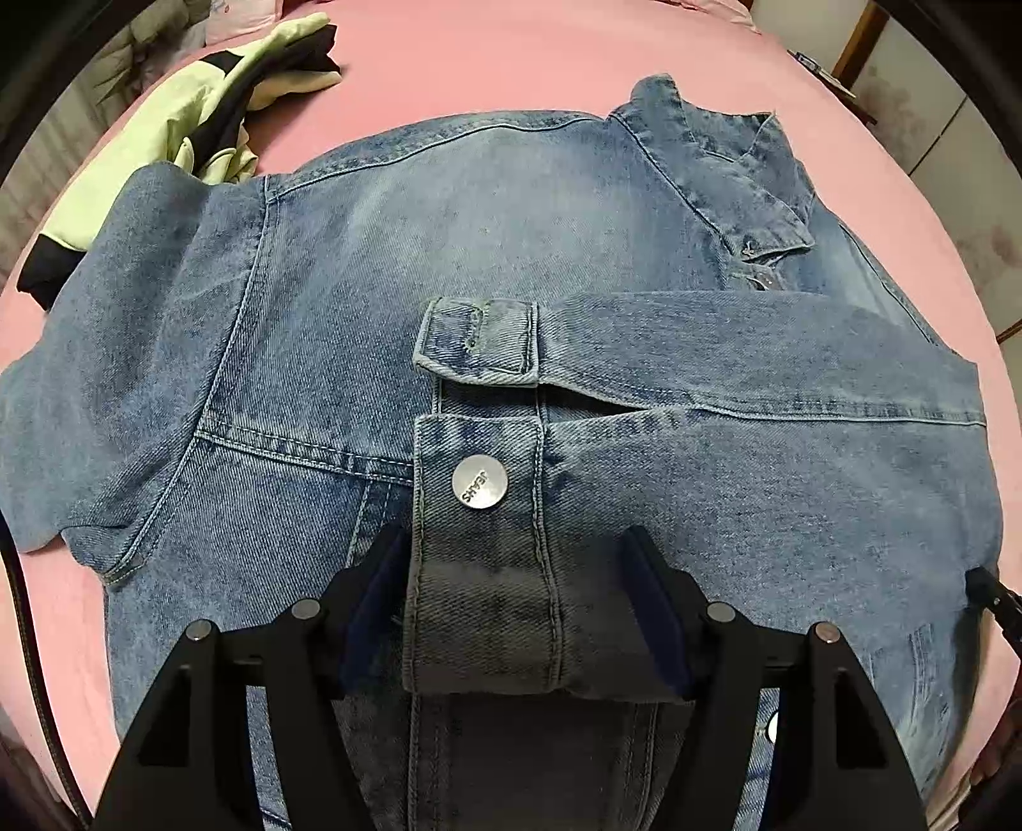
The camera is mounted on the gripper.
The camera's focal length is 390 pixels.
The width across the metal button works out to 1.5 cm.
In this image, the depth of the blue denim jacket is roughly 14.6 cm.
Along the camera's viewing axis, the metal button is 10.5 cm out.
